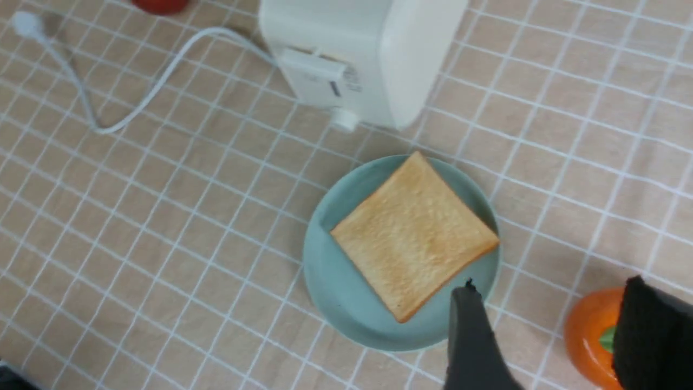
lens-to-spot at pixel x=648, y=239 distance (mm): 426
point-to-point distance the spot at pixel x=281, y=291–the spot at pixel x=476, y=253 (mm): 198
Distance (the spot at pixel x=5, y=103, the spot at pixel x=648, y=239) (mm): 790
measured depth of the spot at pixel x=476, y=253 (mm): 423
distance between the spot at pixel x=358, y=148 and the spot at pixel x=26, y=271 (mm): 420
